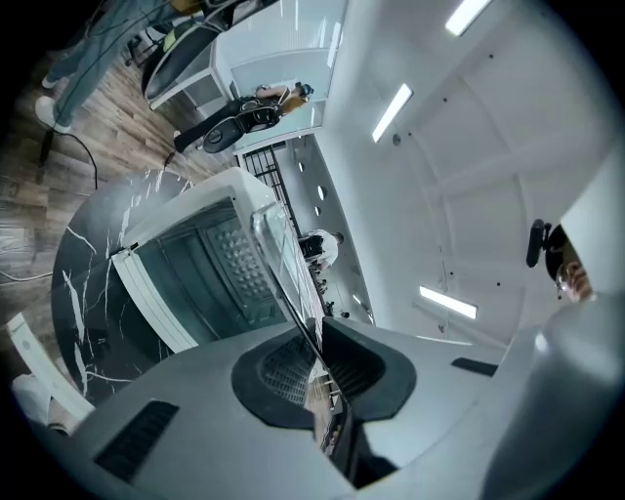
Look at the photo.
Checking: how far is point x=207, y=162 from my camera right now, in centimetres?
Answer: About 171.8 centimetres
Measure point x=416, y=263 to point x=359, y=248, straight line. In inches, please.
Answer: About 59.8 inches
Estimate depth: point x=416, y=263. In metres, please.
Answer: About 3.267 metres
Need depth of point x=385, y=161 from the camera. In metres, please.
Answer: About 2.988 metres
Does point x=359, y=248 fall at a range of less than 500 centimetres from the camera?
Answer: Yes
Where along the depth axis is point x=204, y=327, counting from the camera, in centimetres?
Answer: About 25.6 centimetres
